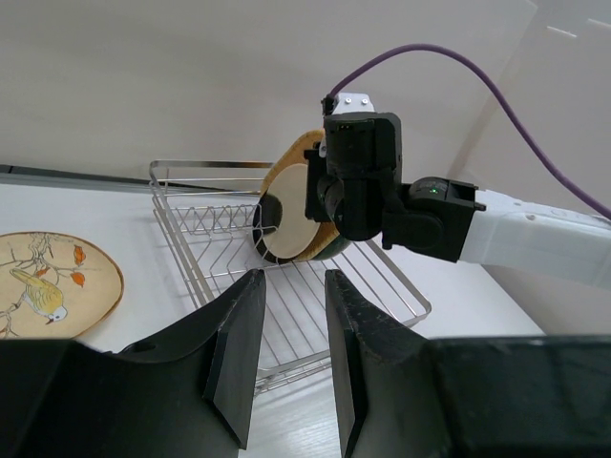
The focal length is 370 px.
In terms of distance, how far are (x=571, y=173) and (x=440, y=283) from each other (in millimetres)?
365

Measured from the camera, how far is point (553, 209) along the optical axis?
33.4 centimetres

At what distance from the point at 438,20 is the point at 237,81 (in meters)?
0.431

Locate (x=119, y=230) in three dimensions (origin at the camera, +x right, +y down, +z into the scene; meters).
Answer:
(-0.305, -0.006, 0.602)

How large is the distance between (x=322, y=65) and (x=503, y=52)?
46.7 centimetres

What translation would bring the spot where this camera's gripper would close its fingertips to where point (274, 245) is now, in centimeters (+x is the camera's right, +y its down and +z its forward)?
(-4.9, 0.2, 45.7)

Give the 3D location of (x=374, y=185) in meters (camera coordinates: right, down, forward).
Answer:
(0.062, -0.045, 0.349)

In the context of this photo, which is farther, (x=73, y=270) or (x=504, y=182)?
(x=504, y=182)

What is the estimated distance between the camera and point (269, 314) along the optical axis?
1.883 feet

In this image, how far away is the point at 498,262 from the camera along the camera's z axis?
13.06 inches

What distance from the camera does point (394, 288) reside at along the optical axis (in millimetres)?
731

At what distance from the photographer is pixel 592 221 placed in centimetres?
31.7

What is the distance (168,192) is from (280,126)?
0.849 ft

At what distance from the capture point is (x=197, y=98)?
2.191 feet

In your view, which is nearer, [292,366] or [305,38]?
[292,366]

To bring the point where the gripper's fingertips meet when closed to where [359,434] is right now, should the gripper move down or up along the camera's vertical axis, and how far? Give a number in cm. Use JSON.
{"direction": "down", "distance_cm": 2.3}

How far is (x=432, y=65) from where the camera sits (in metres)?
0.814

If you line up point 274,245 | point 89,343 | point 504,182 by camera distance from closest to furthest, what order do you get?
point 89,343, point 274,245, point 504,182

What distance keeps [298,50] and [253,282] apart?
66.1cm

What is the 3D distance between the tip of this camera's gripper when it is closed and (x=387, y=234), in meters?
0.210

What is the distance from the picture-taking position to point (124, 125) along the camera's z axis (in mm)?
650

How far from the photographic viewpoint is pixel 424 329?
26.23 inches

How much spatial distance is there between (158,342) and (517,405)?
6.7 cm

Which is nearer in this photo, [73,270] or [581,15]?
[73,270]

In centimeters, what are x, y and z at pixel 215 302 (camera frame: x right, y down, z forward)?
(-2.6, 1.9, 10.5)

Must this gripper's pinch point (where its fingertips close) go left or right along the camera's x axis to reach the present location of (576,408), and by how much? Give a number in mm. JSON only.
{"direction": "right", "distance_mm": 28}

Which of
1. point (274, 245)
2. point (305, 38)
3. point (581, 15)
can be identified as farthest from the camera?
point (581, 15)
